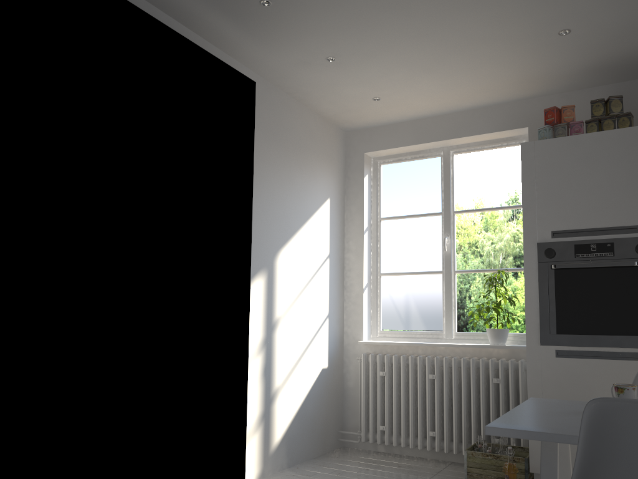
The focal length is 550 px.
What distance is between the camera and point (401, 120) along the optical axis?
172 inches

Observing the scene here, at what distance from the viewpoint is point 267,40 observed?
317 cm

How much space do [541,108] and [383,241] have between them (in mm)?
1546

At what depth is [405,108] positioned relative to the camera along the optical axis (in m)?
4.14

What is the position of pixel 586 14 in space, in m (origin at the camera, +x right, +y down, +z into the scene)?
(1.39, -1.28, 2.86)

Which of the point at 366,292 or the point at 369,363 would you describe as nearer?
the point at 369,363

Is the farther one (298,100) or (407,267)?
(407,267)

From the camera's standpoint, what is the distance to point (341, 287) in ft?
14.7

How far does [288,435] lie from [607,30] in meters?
3.09

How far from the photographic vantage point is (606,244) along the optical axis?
3.12 m

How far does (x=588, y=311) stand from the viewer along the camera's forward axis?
3.14 metres

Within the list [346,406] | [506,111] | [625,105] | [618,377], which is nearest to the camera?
[618,377]

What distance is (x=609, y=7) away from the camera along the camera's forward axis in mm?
2792

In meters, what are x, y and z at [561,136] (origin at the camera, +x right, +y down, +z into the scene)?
(1.48, -0.76, 3.38)

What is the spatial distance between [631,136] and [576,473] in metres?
2.37

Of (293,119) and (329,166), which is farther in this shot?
(329,166)

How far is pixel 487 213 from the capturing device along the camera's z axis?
39.4 ft

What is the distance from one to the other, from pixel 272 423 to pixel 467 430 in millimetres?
1348

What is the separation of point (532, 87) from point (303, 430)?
112 inches

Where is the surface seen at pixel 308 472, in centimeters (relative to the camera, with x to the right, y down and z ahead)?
(-7, 138, 361)

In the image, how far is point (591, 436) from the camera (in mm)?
1394

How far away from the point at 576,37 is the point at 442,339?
2229 millimetres

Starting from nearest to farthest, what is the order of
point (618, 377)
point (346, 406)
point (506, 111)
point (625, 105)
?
point (618, 377)
point (625, 105)
point (506, 111)
point (346, 406)
